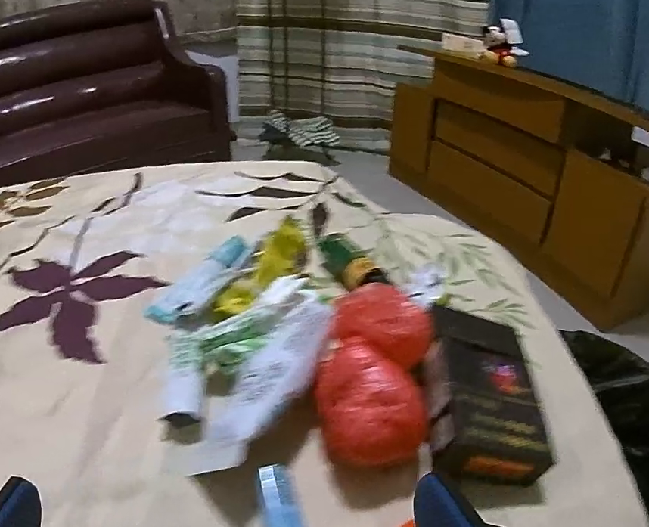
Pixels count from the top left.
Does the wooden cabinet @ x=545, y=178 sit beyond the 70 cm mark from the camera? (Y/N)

Y

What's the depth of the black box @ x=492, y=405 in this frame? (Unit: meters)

It's about 0.190 m away.

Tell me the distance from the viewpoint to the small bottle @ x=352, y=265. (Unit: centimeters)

30.2 cm from the camera.

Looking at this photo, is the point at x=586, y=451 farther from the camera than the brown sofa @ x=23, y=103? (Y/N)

N

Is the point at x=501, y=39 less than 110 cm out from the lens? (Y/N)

N

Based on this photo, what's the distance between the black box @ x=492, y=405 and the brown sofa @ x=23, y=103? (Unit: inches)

Roughly 93.3 in.

